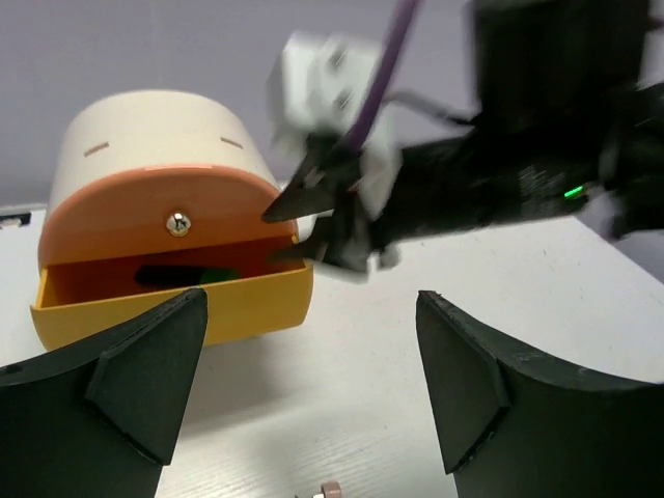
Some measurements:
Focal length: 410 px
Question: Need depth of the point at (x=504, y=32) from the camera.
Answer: ~17.2 cm.

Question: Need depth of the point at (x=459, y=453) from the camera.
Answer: ~10.0 cm.

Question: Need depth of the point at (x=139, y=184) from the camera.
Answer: ~30.8 cm.

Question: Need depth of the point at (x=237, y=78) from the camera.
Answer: ~64.6 cm.

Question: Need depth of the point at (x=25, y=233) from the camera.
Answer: ~59.1 cm.

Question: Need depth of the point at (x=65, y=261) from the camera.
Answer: ~32.7 cm.

